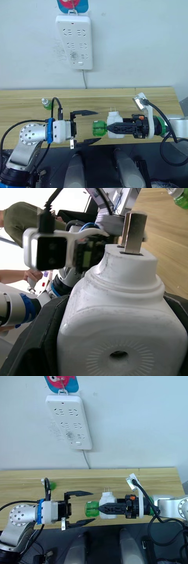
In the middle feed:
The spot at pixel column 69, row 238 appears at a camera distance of 0.18 meters.
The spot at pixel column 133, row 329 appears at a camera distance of 0.06 meters.
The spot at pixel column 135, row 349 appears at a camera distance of 0.06 meters.
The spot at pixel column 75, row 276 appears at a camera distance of 0.30 meters.
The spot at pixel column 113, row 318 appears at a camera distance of 0.06 meters.
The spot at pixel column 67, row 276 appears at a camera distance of 0.30 meters.
